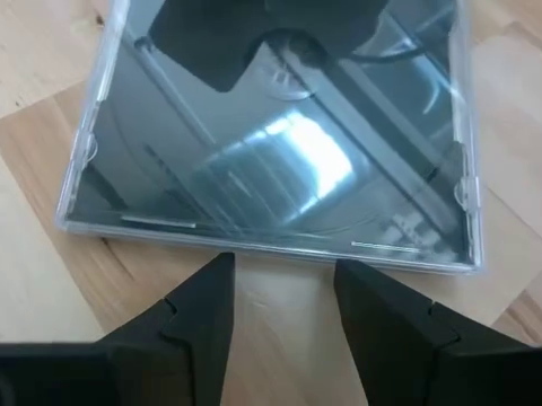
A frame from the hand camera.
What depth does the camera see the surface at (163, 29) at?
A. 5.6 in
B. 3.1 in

A

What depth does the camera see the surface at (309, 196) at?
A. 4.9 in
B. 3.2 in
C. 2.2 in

A

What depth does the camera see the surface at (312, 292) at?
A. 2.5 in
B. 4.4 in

B

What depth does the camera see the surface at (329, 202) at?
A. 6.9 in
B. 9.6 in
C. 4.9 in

C

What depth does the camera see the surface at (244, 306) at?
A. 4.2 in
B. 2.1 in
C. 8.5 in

A

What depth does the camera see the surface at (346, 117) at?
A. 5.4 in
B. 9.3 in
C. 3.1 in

A

